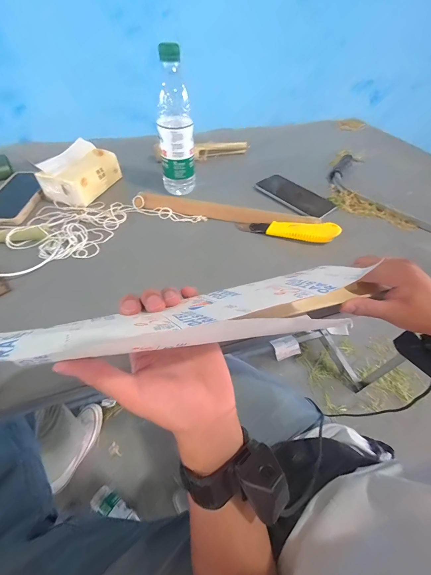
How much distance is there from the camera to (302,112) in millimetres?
1743

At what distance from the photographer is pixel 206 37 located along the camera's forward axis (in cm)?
159.5

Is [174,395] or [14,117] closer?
[174,395]

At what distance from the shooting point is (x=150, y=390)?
20.7cm

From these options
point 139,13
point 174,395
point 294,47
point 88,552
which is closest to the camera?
point 174,395

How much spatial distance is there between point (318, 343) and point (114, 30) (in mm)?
1443

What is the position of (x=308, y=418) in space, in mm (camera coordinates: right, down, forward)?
(178, 252, 496)

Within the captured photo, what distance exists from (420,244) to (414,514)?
0.41 m

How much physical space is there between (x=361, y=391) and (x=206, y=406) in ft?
3.73

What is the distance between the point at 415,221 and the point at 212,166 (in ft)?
1.60

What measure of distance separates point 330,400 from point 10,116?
165.1 centimetres

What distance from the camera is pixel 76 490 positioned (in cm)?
90.0

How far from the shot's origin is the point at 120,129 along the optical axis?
106.0 centimetres

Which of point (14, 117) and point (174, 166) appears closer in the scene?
point (174, 166)

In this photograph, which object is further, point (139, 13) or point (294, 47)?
point (294, 47)

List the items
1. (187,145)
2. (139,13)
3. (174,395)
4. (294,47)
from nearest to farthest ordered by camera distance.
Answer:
(174,395) < (187,145) < (139,13) < (294,47)

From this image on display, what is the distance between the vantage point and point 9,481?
394mm

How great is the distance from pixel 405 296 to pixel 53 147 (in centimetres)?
77.9

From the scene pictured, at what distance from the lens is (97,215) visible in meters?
0.47

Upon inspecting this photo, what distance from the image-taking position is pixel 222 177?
71.9 cm

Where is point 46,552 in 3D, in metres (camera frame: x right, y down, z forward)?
(-0.222, 0.348, 0.339)

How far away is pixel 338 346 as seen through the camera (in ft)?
4.01

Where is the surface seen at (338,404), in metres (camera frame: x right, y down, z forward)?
(0.519, 0.491, 1.084)
